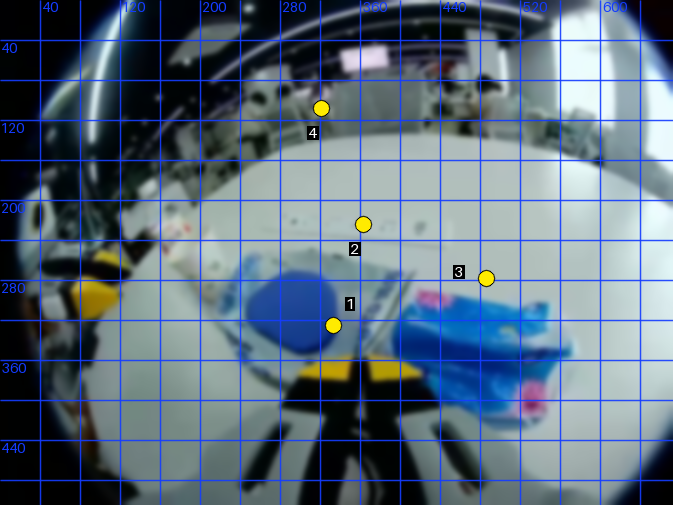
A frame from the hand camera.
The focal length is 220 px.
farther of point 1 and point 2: point 2
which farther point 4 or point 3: point 4
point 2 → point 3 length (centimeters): 18.9
